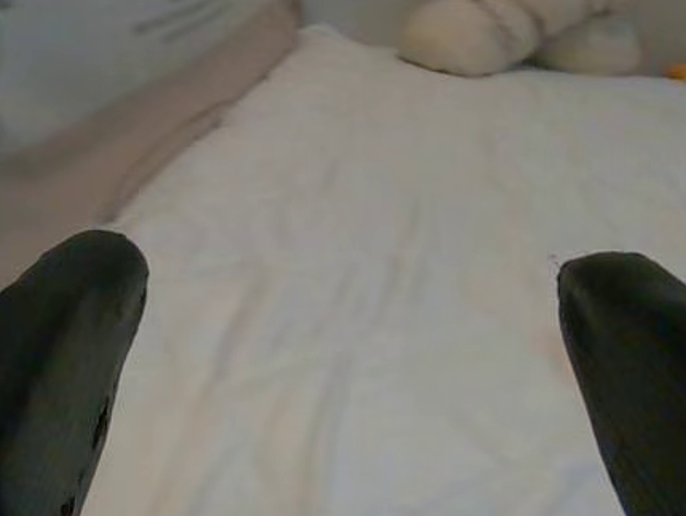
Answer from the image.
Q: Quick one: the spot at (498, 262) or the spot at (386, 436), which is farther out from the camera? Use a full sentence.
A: Between the spot at (386, 436) and the spot at (498, 262), the one lying at greater depth is the spot at (498, 262).
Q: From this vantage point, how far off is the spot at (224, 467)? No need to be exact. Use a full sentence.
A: As far as I can tell, the spot at (224, 467) is 32 cm from the camera.
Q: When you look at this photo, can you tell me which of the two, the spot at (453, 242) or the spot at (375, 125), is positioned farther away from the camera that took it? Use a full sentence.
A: As for the spot at (453, 242) and the spot at (375, 125), the farther away is the spot at (375, 125).
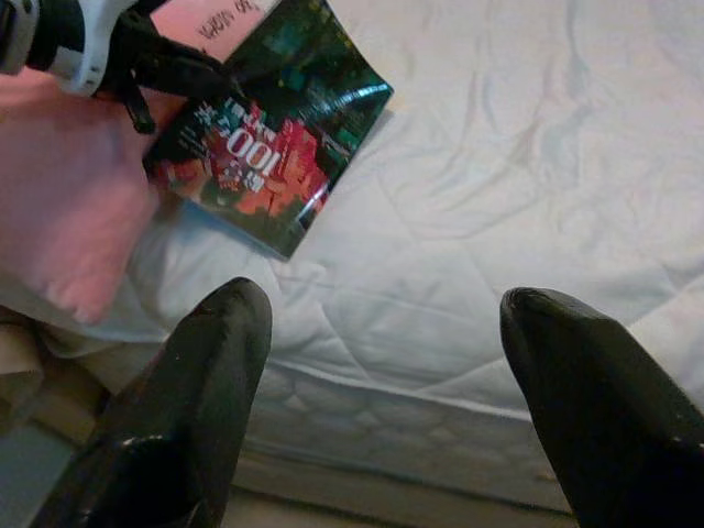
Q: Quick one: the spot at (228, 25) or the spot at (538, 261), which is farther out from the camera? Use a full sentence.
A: Between the spot at (538, 261) and the spot at (228, 25), the one lying at greater depth is the spot at (228, 25).
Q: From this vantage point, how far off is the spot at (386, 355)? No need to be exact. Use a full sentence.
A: As far as I can tell, the spot at (386, 355) is 37 cm from the camera.
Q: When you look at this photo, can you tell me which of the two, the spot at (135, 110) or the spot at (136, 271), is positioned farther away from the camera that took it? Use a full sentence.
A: As for the spot at (135, 110) and the spot at (136, 271), the farther away is the spot at (136, 271).
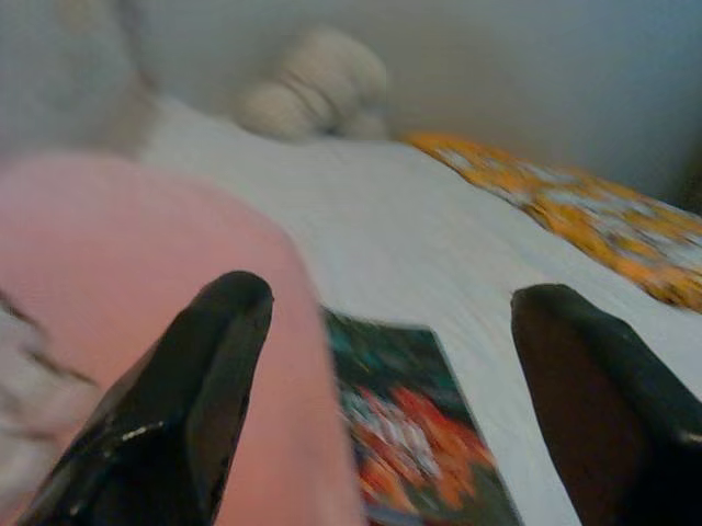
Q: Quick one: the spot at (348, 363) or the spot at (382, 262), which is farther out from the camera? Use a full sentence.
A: Between the spot at (382, 262) and the spot at (348, 363), the one lying at greater depth is the spot at (382, 262).
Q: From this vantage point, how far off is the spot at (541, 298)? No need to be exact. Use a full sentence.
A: As far as I can tell, the spot at (541, 298) is 9 cm from the camera.
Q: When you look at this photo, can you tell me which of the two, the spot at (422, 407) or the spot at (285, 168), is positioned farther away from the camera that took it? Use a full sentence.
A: As for the spot at (422, 407) and the spot at (285, 168), the farther away is the spot at (285, 168).
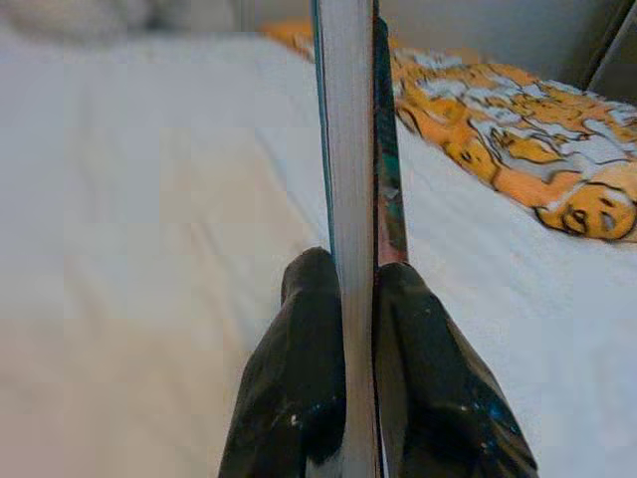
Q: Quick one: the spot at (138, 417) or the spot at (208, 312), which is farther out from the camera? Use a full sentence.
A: Between the spot at (208, 312) and the spot at (138, 417), the one lying at greater depth is the spot at (208, 312).
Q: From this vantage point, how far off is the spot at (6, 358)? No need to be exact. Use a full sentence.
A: As far as I can tell, the spot at (6, 358) is 23 cm from the camera.
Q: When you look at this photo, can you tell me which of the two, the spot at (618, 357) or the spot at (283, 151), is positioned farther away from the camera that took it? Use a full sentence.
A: As for the spot at (618, 357) and the spot at (283, 151), the farther away is the spot at (283, 151).
